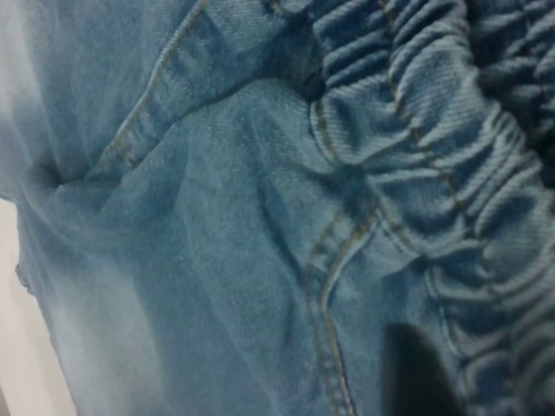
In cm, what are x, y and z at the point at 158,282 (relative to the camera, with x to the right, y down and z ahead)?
(-5.9, 3.7, 30.3)

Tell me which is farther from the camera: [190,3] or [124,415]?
[124,415]

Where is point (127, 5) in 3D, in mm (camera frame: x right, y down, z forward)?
(-61, -83, 250)

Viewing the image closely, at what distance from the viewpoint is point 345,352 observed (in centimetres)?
19.2

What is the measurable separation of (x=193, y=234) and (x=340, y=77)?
0.345 feet

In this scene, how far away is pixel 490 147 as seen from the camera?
12.6 cm

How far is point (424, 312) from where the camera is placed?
155 millimetres

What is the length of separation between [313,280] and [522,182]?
0.258 ft

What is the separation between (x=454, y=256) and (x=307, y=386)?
9.5cm

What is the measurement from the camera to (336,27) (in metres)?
0.15

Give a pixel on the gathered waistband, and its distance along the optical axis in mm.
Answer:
[454, 156], 132 mm

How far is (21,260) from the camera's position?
46.4 centimetres

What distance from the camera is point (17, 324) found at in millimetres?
671

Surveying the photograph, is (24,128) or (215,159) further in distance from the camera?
(24,128)

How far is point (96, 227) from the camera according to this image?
0.978 ft

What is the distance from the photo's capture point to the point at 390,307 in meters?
0.17

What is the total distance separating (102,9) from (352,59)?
16.5 centimetres

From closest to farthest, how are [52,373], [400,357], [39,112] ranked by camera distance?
1. [400,357]
2. [39,112]
3. [52,373]
